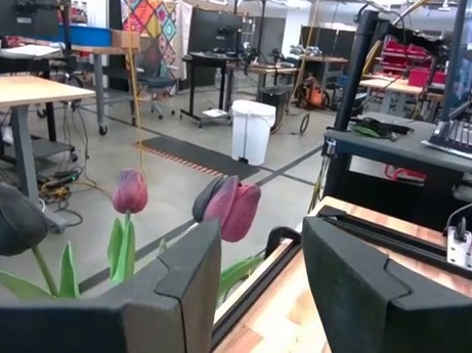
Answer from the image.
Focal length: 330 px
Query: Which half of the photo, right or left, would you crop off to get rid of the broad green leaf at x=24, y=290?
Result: left
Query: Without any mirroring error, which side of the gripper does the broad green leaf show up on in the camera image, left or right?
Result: left
